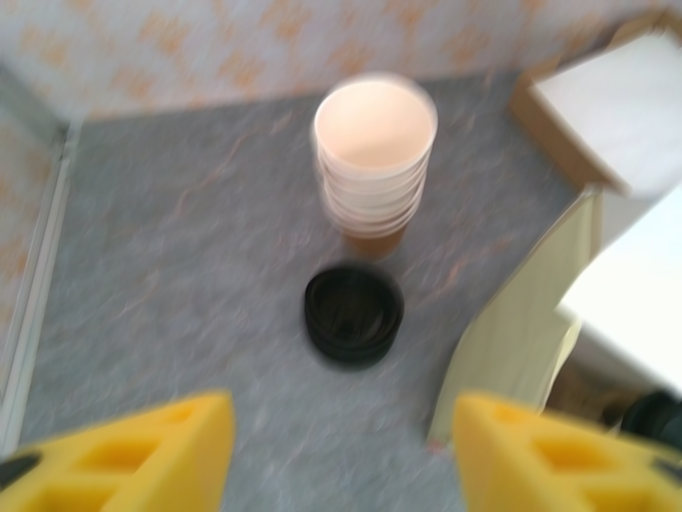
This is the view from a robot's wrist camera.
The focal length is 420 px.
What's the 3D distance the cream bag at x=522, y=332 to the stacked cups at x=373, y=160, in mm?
Approximately 203 millimetres
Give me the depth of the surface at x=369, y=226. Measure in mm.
Approximately 355 millimetres
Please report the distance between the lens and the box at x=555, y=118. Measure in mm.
Approximately 444 millimetres
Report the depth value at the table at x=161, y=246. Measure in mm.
Approximately 481 millimetres
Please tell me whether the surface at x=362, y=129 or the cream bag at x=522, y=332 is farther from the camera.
The surface at x=362, y=129
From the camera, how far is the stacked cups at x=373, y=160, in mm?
Approximately 357 millimetres
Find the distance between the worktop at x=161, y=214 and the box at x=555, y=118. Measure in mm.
Approximately 456 millimetres
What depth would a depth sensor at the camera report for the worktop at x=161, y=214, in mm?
Approximately 499 millimetres
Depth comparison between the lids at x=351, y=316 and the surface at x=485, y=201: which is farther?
The surface at x=485, y=201
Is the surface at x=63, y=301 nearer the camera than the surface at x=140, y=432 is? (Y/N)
N
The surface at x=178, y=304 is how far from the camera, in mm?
Approximately 451 millimetres
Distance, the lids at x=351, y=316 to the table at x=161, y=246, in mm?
Approximately 246 millimetres
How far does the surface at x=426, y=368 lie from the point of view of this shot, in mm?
Approximately 405 millimetres
